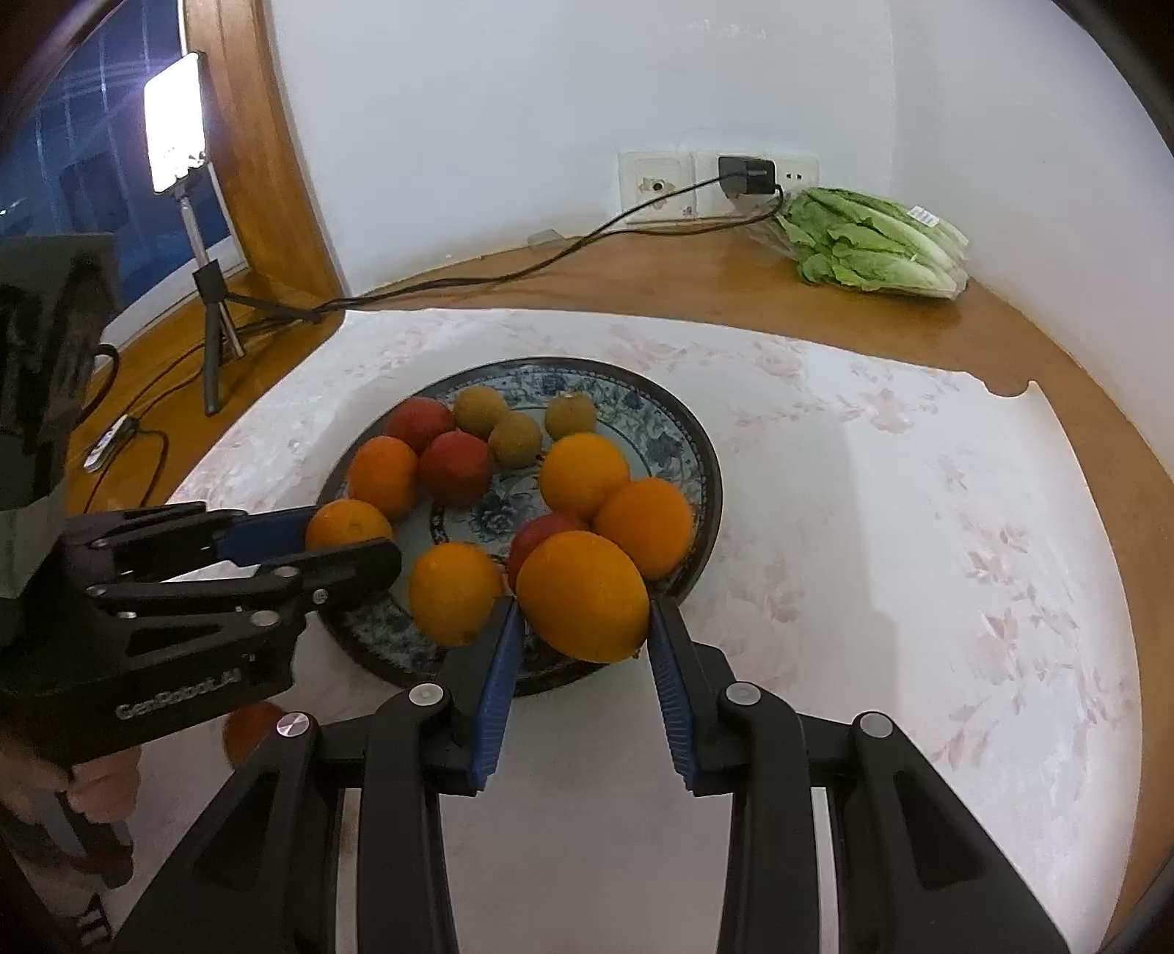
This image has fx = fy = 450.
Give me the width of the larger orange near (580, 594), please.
Roughly 3.8 centimeters

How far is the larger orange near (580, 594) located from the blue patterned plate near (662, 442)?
Roughly 10.3 centimeters

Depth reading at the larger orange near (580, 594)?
Roughly 11.0 centimeters

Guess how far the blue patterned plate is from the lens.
Roughly 19.5 centimeters

